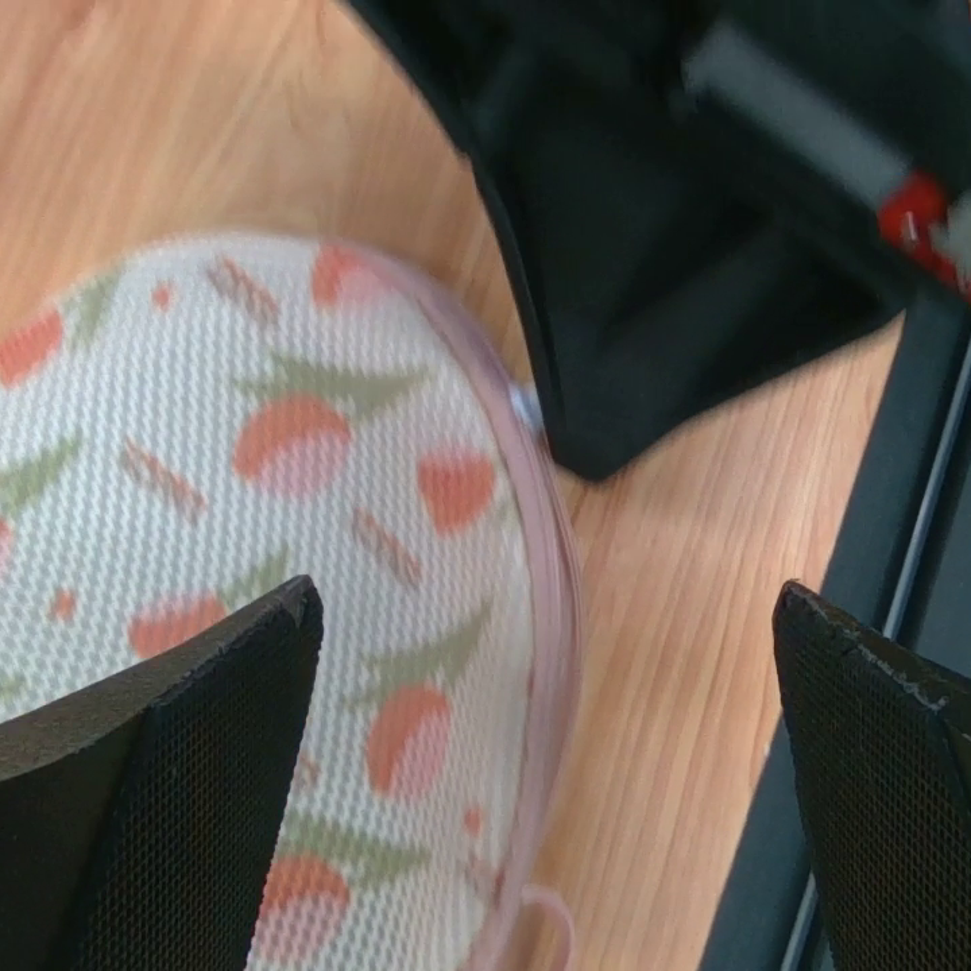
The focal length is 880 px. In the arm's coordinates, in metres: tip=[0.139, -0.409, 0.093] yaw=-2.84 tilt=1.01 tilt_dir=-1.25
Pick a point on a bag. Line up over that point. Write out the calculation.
Bag: pixel (240, 426)
Spot straight below the gripper: (558, 607)
Offset right in the image: about -0.074 m
Offset up in the image: about 0.042 m
Image right, in the arm's axes = (cos(yaw), sin(yaw)) = (cos(-2.84), sin(-2.84)) = (-0.955, -0.297)
Image up, in the arm's axes = (-sin(yaw), cos(yaw)) = (0.297, -0.955)
Move = offset right * image right + offset up * image up = -0.074 * (-0.955, -0.297) + 0.042 * (0.297, -0.955) = (0.083, -0.018) m
Target = tip + move = (0.139, -0.409) + (0.083, -0.018) = (0.222, -0.427) m
Distance to move = sqrt(0.083^2 + (-0.018)^2) = 0.085 m
Lined up before moving (within 0.02 m)? 0.085 >= 0.02, so no
